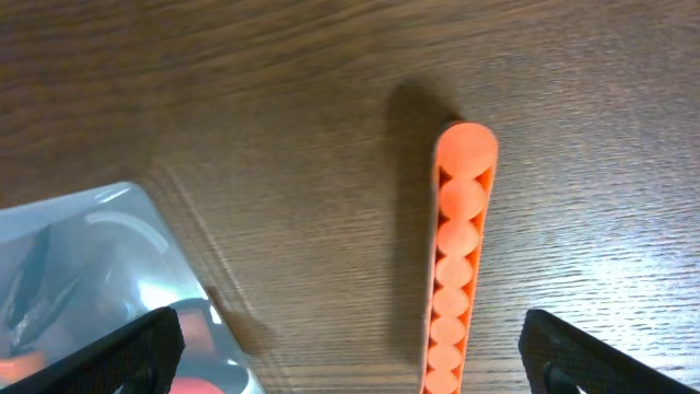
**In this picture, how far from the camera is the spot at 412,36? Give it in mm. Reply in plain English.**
In this image, the depth of the spot at 412,36 is roughly 126mm.

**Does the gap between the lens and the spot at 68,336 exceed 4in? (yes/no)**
yes

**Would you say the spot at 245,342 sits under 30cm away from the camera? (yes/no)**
yes

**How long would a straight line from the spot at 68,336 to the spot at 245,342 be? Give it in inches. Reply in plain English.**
As the crow flies, the spot at 68,336 to the spot at 245,342 is 4.0in.

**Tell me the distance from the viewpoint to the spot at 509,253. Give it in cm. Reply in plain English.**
The camera sees the spot at 509,253 at a depth of 14.5cm.

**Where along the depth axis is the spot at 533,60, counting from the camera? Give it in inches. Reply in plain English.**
Measured from the camera, the spot at 533,60 is 4.8in away.

